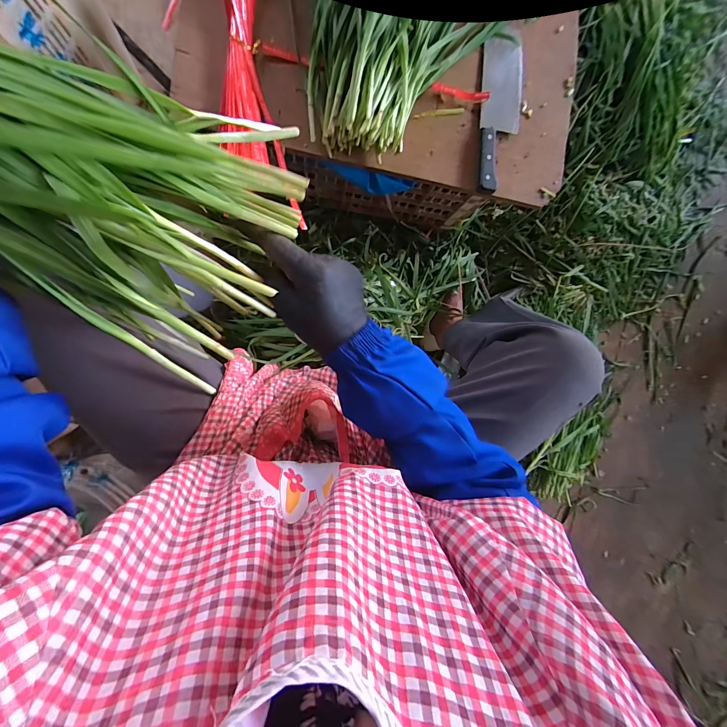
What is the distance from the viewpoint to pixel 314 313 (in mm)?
278

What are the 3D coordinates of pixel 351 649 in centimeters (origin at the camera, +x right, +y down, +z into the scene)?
(-0.5, 11.7, 13.5)

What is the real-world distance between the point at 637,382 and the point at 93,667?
3.768 ft

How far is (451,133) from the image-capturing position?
514 millimetres

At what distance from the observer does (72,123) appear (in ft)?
0.61

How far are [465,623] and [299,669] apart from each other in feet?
0.33

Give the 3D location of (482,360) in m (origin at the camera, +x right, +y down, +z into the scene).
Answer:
(0.166, -0.005, 0.461)

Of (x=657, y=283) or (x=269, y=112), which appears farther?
(x=657, y=283)

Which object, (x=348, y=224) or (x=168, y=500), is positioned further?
(x=348, y=224)

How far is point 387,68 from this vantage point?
1.439 feet

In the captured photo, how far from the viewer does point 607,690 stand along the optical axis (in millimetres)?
152

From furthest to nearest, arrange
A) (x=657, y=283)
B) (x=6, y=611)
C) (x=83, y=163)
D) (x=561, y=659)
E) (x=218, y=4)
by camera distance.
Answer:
1. (x=657, y=283)
2. (x=218, y=4)
3. (x=83, y=163)
4. (x=561, y=659)
5. (x=6, y=611)

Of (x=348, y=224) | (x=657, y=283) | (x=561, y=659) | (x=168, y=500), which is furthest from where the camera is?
(x=657, y=283)

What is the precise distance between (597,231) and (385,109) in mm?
593

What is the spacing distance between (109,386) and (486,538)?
0.37 m

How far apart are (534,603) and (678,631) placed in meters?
1.24

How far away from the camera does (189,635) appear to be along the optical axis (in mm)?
161

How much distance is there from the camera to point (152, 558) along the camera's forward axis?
0.20 metres

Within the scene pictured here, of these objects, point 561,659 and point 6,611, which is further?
point 561,659

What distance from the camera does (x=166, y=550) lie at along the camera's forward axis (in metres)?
0.21

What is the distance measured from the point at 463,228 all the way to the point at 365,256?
0.27 m

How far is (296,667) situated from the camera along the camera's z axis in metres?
0.12

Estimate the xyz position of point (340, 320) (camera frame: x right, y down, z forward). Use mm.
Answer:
(-19, -36, 278)
